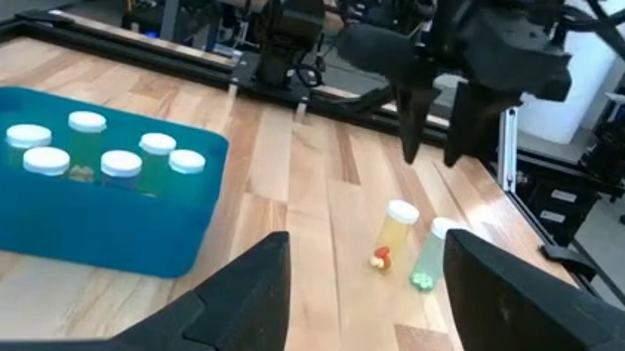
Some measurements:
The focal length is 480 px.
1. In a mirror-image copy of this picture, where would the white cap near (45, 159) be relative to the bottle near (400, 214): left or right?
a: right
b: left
a
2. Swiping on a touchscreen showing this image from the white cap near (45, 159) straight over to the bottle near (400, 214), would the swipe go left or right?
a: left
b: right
b
